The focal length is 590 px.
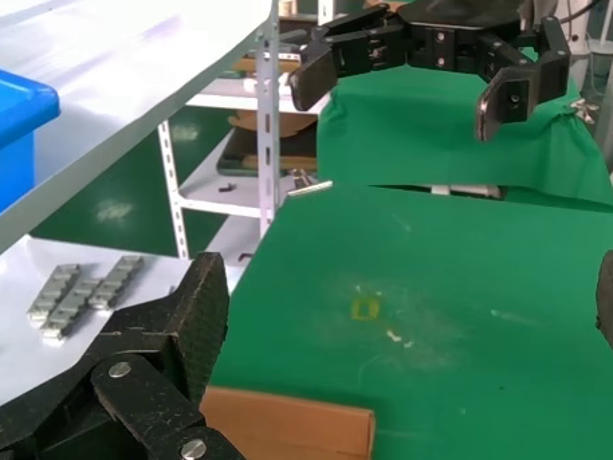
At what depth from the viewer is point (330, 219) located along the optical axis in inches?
33.28

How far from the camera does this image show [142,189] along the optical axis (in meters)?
2.54

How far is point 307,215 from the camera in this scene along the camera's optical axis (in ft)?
2.81

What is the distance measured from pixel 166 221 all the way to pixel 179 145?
665 mm

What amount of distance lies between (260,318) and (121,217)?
1.82 metres

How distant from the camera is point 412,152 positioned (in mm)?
1383

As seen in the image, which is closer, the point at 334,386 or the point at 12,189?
the point at 12,189

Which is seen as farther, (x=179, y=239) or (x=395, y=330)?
(x=179, y=239)

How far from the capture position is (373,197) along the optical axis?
89.7 cm

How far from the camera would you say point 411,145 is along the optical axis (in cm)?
137.6

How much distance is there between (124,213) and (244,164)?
0.66 meters

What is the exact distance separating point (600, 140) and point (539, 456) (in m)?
1.70

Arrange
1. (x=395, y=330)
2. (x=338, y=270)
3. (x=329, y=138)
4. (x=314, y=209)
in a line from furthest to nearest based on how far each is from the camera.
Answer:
(x=329, y=138) > (x=314, y=209) > (x=338, y=270) > (x=395, y=330)

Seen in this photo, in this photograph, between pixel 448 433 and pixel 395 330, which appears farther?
pixel 395 330

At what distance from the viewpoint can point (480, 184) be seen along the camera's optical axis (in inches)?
54.86

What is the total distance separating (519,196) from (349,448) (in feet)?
3.27

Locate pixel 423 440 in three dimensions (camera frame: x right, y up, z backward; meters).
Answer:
(0.108, -0.195, -0.531)

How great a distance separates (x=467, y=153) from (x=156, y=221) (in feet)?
4.51

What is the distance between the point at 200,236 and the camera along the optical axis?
222.9 cm

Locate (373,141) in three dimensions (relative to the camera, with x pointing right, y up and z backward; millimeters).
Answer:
(162, 212, -1387)

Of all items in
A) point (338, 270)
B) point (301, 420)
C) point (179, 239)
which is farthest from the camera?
point (179, 239)

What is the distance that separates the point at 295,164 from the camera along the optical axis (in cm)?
186.7

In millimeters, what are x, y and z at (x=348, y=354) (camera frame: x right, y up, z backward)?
(46, -133, -624)
